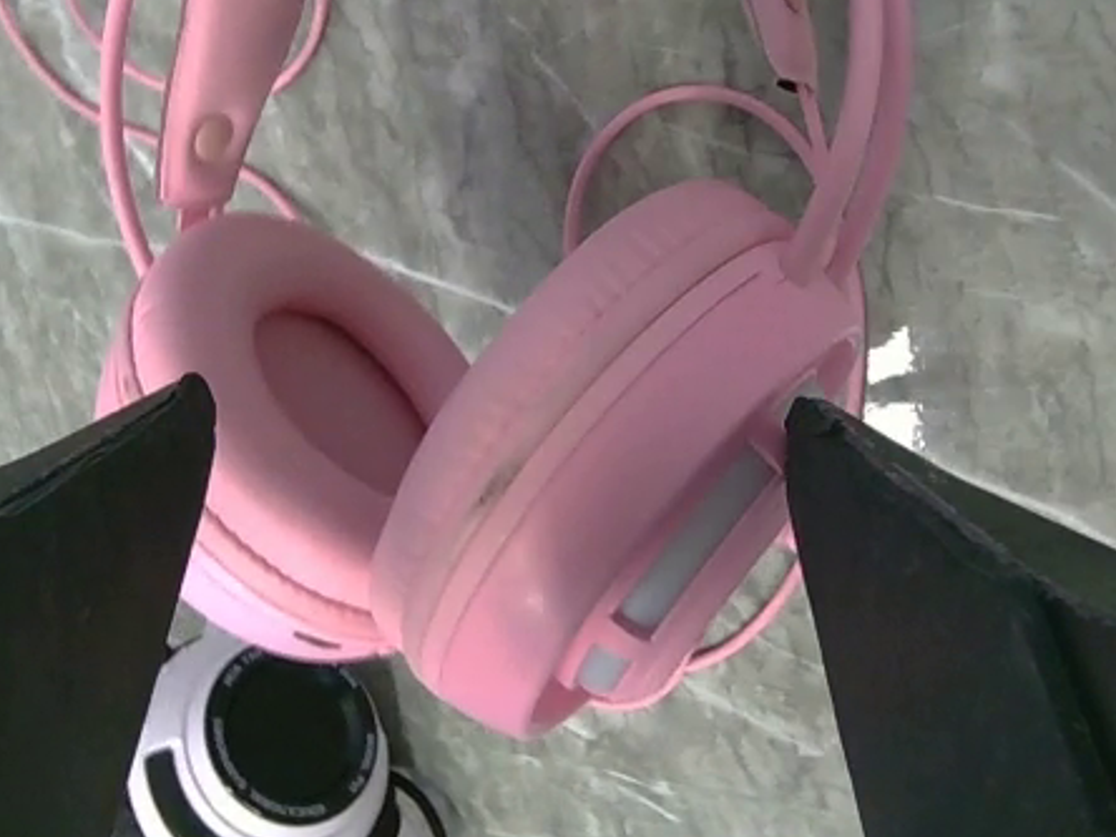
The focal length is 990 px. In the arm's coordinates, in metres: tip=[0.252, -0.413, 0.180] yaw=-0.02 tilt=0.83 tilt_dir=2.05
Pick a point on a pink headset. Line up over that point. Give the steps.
Pink headset: pixel (534, 519)
Where the gripper would land: (505, 412)
Offset right in the image ≈ 0.006 m
Offset up in the image ≈ -0.015 m
Image right, in the arm's axes = (cos(yaw), sin(yaw)) = (cos(-0.02), sin(-0.02)) = (1.000, -0.020)
Image up, in the arm's axes = (-sin(yaw), cos(yaw)) = (0.020, 1.000)
Move = offset right · image right + offset up · image up = 0.006 · (1.000, -0.020) + (-0.015) · (0.020, 1.000) = (0.006, -0.015) m
New position = tip + move = (0.252, -0.413) + (0.006, -0.015) = (0.258, -0.428) m
Distance to move = √(0.006² + (-0.015)²) = 0.016 m
Lined up before moving (within 0.02 m)? 0.016 < 0.02, so yes
